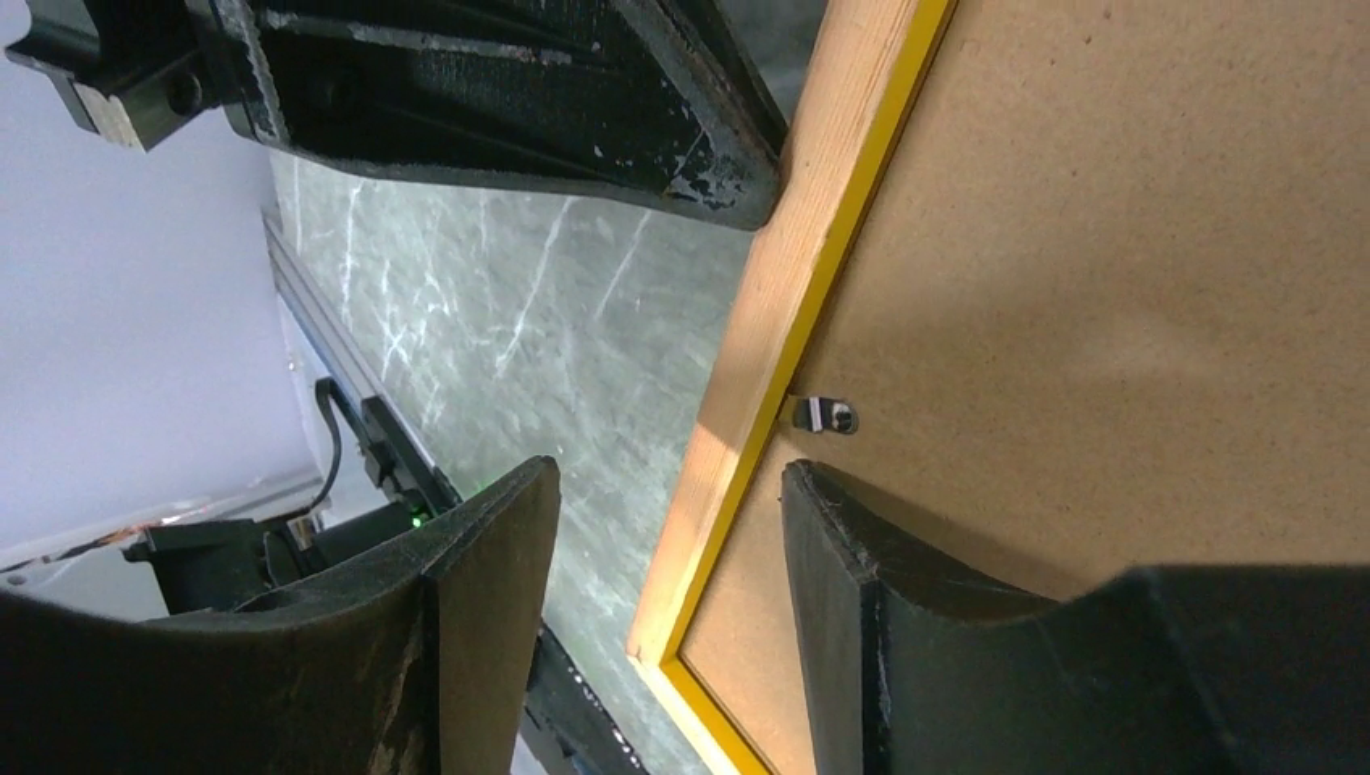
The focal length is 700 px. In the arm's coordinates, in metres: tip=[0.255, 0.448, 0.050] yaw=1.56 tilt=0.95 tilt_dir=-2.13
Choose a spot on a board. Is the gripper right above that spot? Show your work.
Board: at (1131, 244)
Going straight down, the gripper lands at: (722, 450)
Gap right in the picture ≈ 0.068 m
Gap up in the picture ≈ 0.058 m
Picture right, in the arm's axes = (cos(yaw), sin(yaw)) = (cos(1.56), sin(1.56)) = (0.011, 1.000)
Picture up, in the arm's axes = (-sin(yaw), cos(yaw)) = (-1.000, 0.011)
Move = gap right × picture right + gap up × picture up = 0.068 × (0.011, 1.000) + 0.058 × (-1.000, 0.011) = (-0.057, 0.069) m
New position = tip + move = (0.255, 0.448) + (-0.057, 0.069) = (0.198, 0.517) m
Length of the move = √((-0.057)² + 0.069²) = 0.089 m
Lined up (within 0.02 m)? 0.089 ≥ 0.02, so no
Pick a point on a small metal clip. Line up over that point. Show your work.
Small metal clip: at (827, 415)
Going straight down, the gripper lands at: (722, 450)
Gap right in the picture ≈ 0.022 m
Gap up in the picture ≈ 0.014 m
Picture right, in the arm's axes = (cos(yaw), sin(yaw)) = (cos(1.56), sin(1.56)) = (0.011, 1.000)
Picture up, in the arm's axes = (-sin(yaw), cos(yaw)) = (-1.000, 0.011)
Move = gap right × picture right + gap up × picture up = 0.022 × (0.011, 1.000) + 0.014 × (-1.000, 0.011) = (-0.014, 0.022) m
New position = tip + move = (0.255, 0.448) + (-0.014, 0.022) = (0.241, 0.470) m
Length of the move = √((-0.014)² + 0.022²) = 0.026 m
Lined up before moving (within 0.02 m)? 0.026 ≥ 0.02, so no
